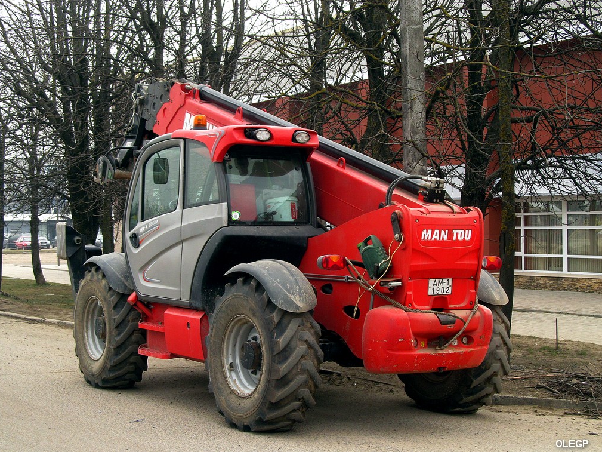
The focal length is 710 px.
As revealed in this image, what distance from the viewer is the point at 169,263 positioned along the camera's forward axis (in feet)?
24.9

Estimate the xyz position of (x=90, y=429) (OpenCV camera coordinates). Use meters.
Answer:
(-1.87, 1.80, 6.35)

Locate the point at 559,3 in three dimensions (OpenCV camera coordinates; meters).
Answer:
(3.86, -3.33, 10.65)

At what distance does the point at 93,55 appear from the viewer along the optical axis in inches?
573

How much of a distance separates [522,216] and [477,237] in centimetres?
1609

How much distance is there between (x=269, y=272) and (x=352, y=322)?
35.2 inches

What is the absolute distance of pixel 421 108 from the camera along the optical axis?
8357 millimetres

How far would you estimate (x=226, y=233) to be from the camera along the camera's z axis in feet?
22.0

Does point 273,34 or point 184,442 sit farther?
point 273,34

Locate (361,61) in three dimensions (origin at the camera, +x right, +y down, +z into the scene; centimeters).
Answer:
(109, -295, 1282)

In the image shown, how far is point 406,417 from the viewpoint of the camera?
274 inches

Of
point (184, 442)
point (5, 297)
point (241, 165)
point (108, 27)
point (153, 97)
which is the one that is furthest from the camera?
point (5, 297)

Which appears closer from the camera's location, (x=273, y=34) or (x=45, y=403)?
(x=45, y=403)

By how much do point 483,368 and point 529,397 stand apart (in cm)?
128

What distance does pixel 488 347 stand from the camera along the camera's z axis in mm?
6506

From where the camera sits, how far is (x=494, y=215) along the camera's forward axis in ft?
69.2

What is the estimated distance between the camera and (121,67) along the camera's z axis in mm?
14859

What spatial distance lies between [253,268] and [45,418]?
2.46 meters

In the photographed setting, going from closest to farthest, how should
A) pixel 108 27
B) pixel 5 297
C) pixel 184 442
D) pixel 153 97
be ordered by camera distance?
pixel 184 442 → pixel 153 97 → pixel 108 27 → pixel 5 297

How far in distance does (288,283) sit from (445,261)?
1.35m

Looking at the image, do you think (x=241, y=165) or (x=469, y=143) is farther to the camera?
(x=469, y=143)

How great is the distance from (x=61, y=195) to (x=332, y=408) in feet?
35.7

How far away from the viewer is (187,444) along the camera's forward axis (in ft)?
19.2
